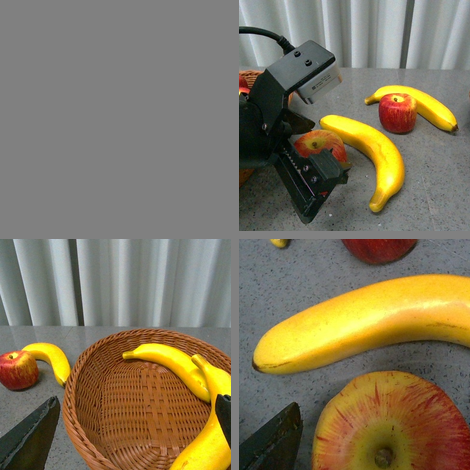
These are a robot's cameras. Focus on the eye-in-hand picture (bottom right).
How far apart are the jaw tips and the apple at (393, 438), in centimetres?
The gap is 1.7 centimetres.
